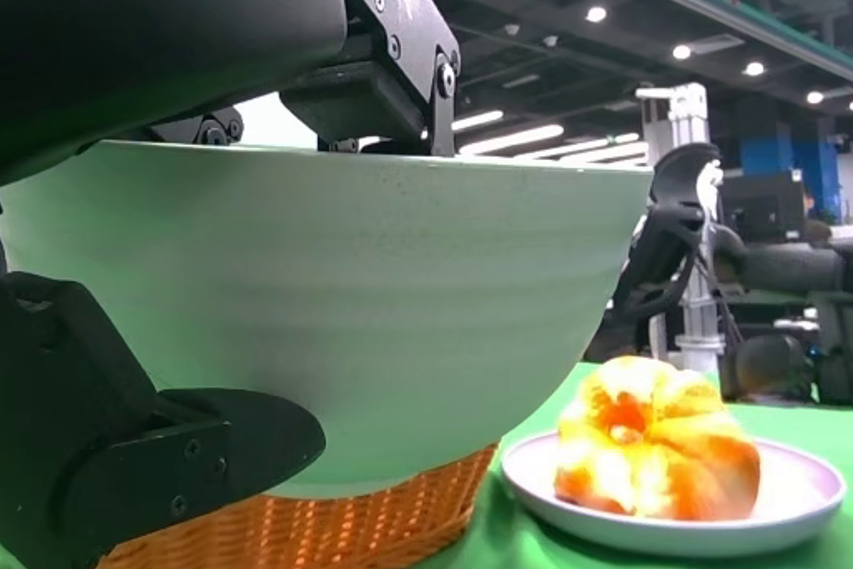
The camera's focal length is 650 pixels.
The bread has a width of 10.4 cm.
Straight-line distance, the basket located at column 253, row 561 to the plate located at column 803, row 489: 32.8 cm.
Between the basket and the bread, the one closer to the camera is the basket.
